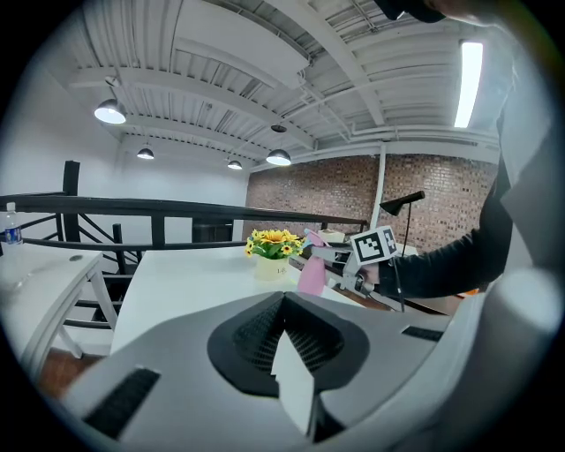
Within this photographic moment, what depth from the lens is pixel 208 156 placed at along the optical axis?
14.497ft

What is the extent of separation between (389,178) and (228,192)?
556.4 cm

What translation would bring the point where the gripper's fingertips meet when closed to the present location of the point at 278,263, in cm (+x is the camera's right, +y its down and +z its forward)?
(-2.4, 8.9, 38.3)

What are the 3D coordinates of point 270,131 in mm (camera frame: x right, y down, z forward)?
(-328, -2581, 3159)

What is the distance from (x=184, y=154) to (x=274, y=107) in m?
3.75

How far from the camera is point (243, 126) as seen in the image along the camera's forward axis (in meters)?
3.02

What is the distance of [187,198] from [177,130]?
8.104 ft

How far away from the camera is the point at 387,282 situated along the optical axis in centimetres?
21.5

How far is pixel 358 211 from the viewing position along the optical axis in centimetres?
290.9

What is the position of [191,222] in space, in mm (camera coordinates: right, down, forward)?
(-3339, -147, 4308)

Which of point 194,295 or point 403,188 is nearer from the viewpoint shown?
point 194,295

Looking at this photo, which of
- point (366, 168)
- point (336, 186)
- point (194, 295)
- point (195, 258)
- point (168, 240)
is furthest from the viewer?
point (168, 240)

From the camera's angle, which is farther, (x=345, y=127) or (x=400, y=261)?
(x=345, y=127)

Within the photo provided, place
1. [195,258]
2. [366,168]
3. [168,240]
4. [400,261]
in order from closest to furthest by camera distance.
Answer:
[400,261] < [195,258] < [366,168] < [168,240]

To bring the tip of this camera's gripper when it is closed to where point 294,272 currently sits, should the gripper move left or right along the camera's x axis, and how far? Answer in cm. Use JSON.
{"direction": "right", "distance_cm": 4.7}

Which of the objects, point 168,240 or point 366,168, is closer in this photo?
point 366,168

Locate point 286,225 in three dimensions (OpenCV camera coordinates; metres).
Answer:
(0.120, -0.016, 4.222)

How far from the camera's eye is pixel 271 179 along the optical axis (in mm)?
4925

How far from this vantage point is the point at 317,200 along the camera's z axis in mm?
3648

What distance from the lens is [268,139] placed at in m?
3.63

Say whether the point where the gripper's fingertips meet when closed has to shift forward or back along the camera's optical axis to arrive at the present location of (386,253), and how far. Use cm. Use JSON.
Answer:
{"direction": "forward", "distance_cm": 10.2}

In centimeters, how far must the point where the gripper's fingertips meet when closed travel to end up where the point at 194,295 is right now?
38.8

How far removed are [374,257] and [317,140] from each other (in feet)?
13.89

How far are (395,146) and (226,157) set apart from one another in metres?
5.60

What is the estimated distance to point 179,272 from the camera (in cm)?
41.6

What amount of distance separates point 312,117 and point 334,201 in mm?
2091

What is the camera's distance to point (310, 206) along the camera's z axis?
379.3cm
